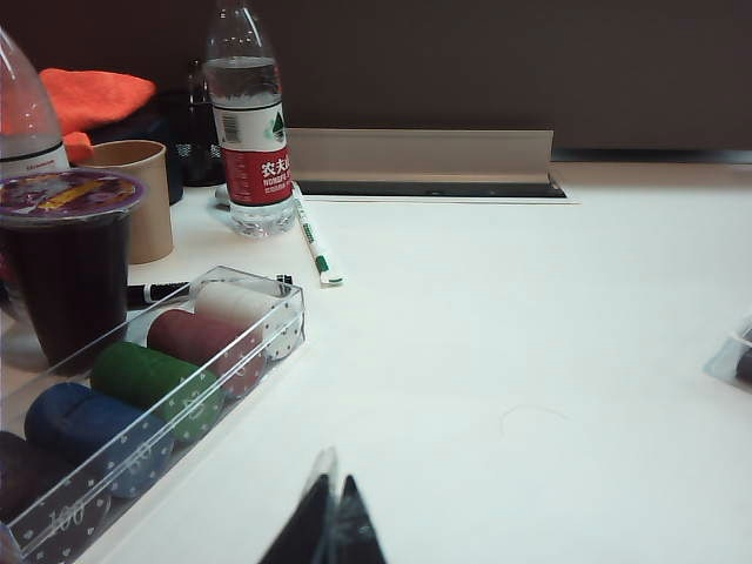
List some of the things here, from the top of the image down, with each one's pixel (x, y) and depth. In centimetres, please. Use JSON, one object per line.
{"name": "plastic water bottle", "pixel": [241, 72], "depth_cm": 45.0}
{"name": "orange cloth", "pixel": [81, 101], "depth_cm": 54.5}
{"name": "plastic water bottle", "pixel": [31, 141], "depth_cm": 34.0}
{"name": "brown paper cup", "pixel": [150, 229], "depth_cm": 46.8}
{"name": "dark purple sealed cup", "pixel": [64, 235], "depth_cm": 29.5}
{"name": "white green marker", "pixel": [328, 276], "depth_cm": 45.1}
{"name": "black marker", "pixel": [140, 296], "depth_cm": 41.0}
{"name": "white cylinder", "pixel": [241, 307], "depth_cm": 34.7}
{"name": "green cylinder", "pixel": [129, 373], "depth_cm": 29.2}
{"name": "blue cylinder", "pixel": [72, 421], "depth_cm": 26.1}
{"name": "clear plastic box", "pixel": [59, 525], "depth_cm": 22.9}

